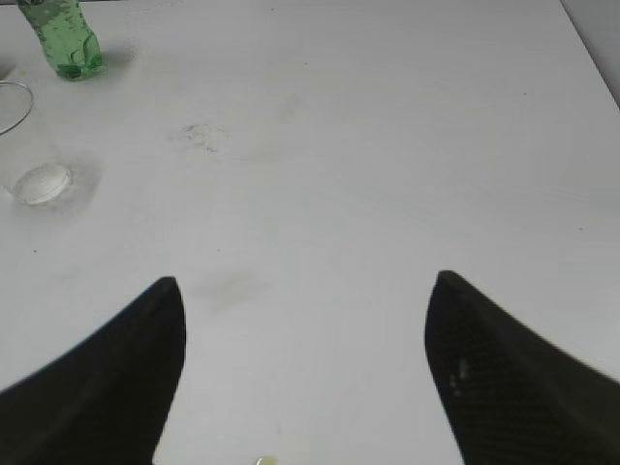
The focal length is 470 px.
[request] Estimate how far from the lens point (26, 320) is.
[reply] approximately 36.6 cm
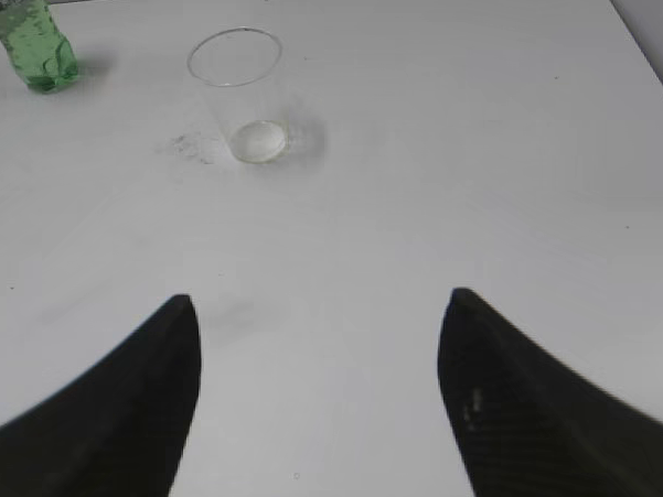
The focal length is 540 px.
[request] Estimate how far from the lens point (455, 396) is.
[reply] approximately 11.4 cm
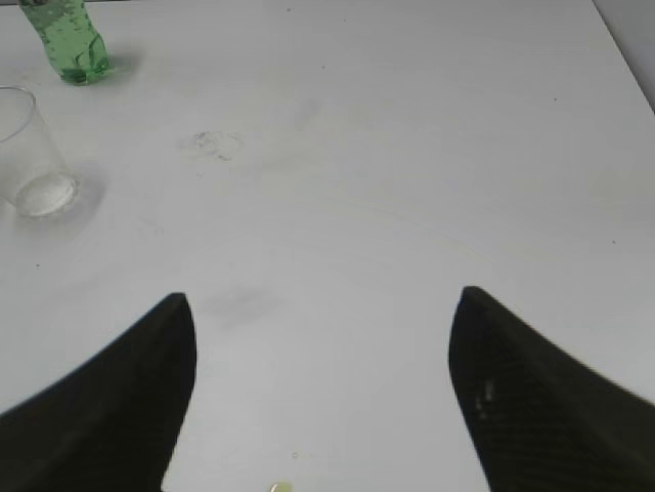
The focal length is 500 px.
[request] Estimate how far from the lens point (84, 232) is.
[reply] approximately 42.4 cm
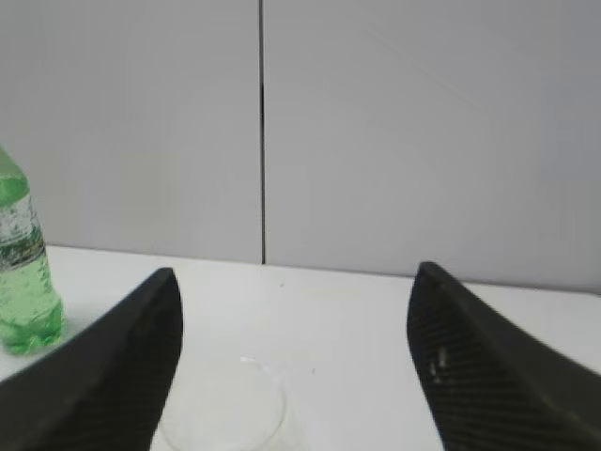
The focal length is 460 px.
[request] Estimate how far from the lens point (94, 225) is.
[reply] approximately 56.3 cm
